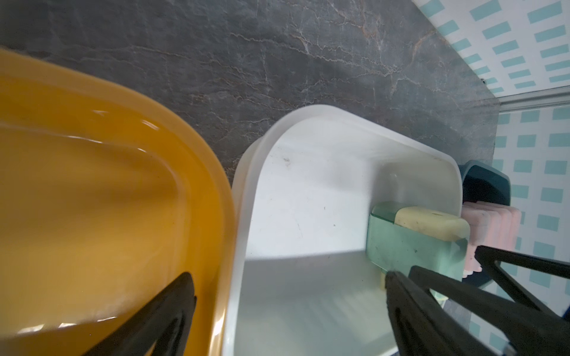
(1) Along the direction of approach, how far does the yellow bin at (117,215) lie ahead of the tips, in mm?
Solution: 29
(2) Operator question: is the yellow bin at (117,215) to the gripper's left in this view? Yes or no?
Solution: yes
